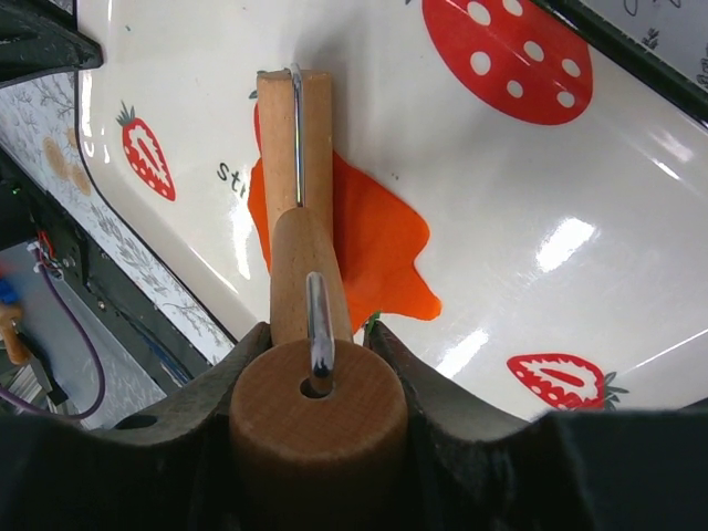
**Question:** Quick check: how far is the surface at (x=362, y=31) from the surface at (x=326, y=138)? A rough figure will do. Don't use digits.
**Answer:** Forty-three millimetres

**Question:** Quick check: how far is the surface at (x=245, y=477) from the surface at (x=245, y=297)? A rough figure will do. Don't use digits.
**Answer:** Two hundred forty-six millimetres

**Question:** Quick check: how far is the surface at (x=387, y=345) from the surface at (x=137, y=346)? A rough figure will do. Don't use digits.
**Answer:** Four hundred thirty-five millimetres

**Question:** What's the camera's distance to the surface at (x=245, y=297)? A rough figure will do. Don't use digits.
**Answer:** Three hundred sixteen millimetres

